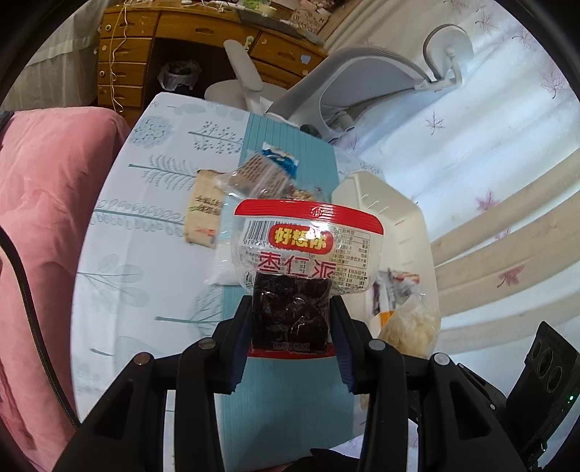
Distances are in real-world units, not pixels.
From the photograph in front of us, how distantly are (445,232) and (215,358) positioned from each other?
0.53 metres

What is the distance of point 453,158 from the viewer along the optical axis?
42.7 centimetres

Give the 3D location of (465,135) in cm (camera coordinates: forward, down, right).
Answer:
(37.7, -27.9, 44.3)

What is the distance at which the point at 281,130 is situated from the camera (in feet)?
1.50

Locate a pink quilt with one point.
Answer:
(47,203)

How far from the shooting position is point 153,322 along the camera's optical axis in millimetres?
223

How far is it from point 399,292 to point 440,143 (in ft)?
1.34

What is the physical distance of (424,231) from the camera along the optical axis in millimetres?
466

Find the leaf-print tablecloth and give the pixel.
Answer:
(144, 254)

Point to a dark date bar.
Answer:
(290, 312)

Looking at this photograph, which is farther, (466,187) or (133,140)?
(466,187)

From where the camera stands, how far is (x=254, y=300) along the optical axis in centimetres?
10.6

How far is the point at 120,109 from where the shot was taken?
835 millimetres

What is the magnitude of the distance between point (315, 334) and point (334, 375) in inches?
10.90

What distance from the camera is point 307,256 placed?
11.1 cm

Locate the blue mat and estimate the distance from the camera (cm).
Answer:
(290,410), 26.0 cm

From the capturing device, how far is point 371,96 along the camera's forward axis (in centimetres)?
63.0

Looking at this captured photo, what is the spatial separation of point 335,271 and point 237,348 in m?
0.06

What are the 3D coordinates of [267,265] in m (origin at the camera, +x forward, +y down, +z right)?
(0.114, 0.010, -0.011)

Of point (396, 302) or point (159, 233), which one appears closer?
point (159, 233)

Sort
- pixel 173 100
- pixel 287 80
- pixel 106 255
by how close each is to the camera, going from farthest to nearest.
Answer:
1. pixel 287 80
2. pixel 173 100
3. pixel 106 255
